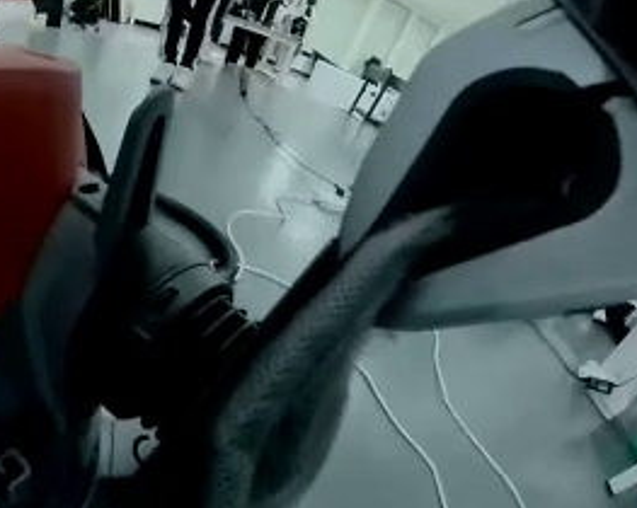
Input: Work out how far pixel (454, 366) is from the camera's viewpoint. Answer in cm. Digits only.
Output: 93.7
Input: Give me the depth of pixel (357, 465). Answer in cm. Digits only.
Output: 54.0
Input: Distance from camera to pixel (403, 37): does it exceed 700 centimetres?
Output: no
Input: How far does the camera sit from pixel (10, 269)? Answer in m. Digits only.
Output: 0.074
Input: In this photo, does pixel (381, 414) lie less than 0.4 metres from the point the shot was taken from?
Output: no
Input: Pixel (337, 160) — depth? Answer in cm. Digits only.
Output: 205.3
